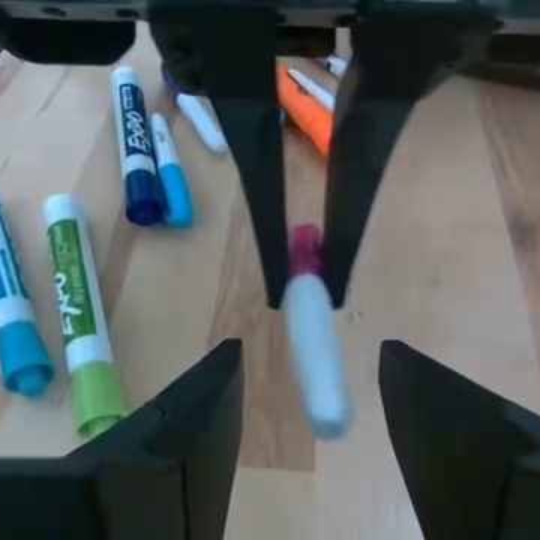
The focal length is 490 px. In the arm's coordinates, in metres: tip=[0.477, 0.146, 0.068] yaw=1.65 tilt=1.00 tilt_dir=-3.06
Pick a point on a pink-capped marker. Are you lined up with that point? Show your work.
Pink-capped marker: pixel (305, 306)
Spot straight below the gripper: (313, 354)
Gap right in the picture ≈ -0.002 m
Gap up in the picture ≈ 0.014 m
Picture right, in the arm's axes = (cos(yaw), sin(yaw)) = (cos(1.65), sin(1.65)) = (-0.079, 0.997)
Picture up, in the arm's axes = (-sin(yaw), cos(yaw)) = (-0.997, -0.079)
Move = gap right · picture right + gap up · picture up = -0.002 · (-0.079, 0.997) + 0.014 · (-0.997, -0.079) = (-0.014, -0.003) m
Goal = tip + move = (0.477, 0.146) + (-0.014, -0.003) = (0.463, 0.143) m
Length of the move = √((-0.014)² + (-0.003)²) = 0.014 m
Lined up (within 0.02 m)? 0.014 < 0.02, so yes
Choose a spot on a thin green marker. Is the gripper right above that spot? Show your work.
Thin green marker: pixel (95, 387)
Spot straight below the gripper: (313, 354)
Gap right in the picture ≈ -0.074 m
Gap up in the picture ≈ 0.021 m (measured in the arm's xy plane; from this camera angle, the point appears below the landing spot)
Picture right, in the arm's axes = (cos(yaw), sin(yaw)) = (cos(1.65), sin(1.65)) = (-0.079, 0.997)
Picture up, in the arm's axes = (-sin(yaw), cos(yaw)) = (-0.997, -0.079)
Move = gap right · picture right + gap up · picture up = -0.074 · (-0.079, 0.997) + 0.021 · (-0.997, -0.079) = (-0.015, -0.075) m
Goal = tip + move = (0.477, 0.146) + (-0.015, -0.075) = (0.462, 0.071) m
Length of the move = √((-0.015)² + (-0.075)²) = 0.076 m
Lined up (within 0.02 m)? 0.076 ≥ 0.02, so no
